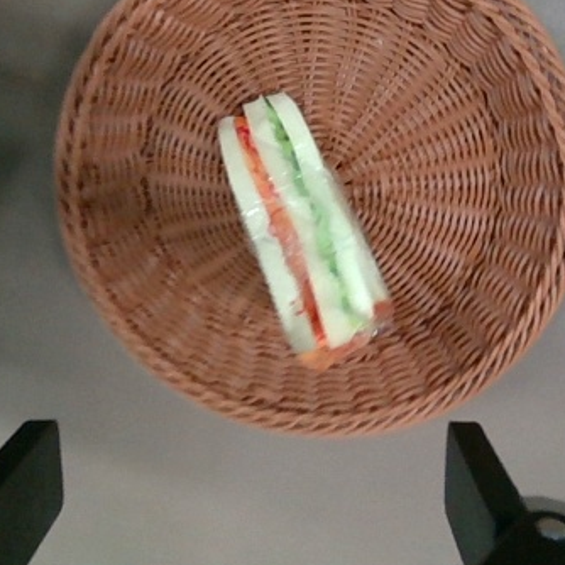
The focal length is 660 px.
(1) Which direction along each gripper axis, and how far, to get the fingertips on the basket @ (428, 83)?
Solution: The fingertips need to go 82 millimeters to the right, 94 millimeters up and 226 millimeters forward.
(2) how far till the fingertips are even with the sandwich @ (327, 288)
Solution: Estimated 145 millimeters.
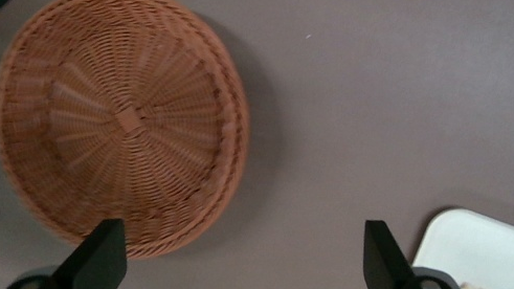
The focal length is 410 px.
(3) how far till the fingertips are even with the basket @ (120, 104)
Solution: Estimated 306 millimeters.
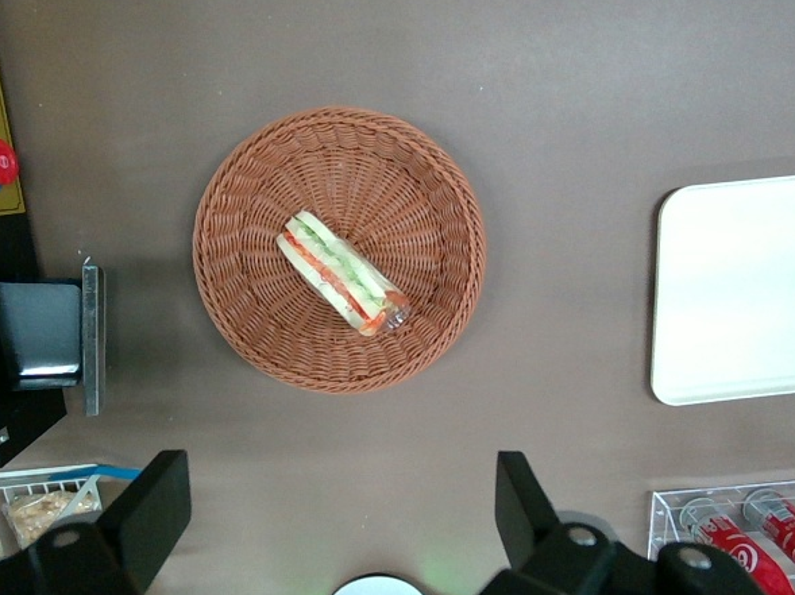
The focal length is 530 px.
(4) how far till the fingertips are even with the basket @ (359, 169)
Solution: Estimated 402 millimeters.
